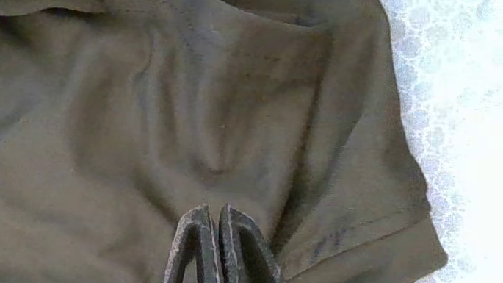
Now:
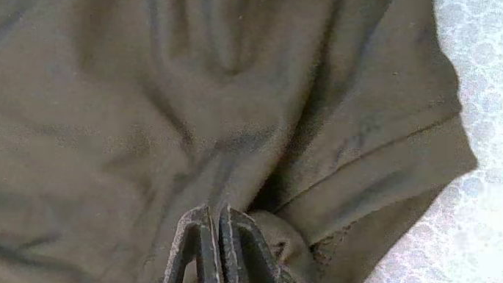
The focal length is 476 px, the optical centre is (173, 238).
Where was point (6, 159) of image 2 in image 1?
[9, 241]
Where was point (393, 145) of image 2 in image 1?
[368, 245]
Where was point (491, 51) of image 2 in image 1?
[458, 151]
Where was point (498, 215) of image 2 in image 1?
out of view
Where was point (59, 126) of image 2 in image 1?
[58, 214]
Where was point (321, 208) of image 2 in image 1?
out of view
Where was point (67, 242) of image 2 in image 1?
out of view
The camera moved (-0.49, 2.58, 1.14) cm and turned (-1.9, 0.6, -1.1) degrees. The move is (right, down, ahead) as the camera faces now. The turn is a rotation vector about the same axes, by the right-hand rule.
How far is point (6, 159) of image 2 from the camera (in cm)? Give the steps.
Same point in image 1: (9, 241)
Lens distortion: small
Without the rotation = (9, 241) rotated by (1.9, -0.6, 1.1) degrees = (3, 222)
Parallax in y = 222 - 159 = 63 px
Pixels from centre = 222 - 238 = -16 px
Depth = (focal length · move down - pixels from centre · move ahead) / parallax = (476 · 2.58 - (-16) · 1.14) / 63 = (1228.08 - (-18.24)) / 63 = 1246.32 / 63 = 19.8 cm
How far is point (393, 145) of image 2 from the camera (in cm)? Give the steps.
Same point in image 1: (368, 245)
Lens distortion: small
Without the rotation = (368, 245) rotated by (1.9, -0.6, 1.1) degrees = (362, 233)
Parallax in y = 233 - 145 = 88 px
Pixels from centre = 233 - 238 = -5 px
Depth = (focal length · move down - pixels from centre · move ahead) / parallax = (476 · 2.58 - (-5) · 1.14) / 88 = (1228.08 - (-5.7)) / 88 = 1233.78 / 88 = 14.0 cm
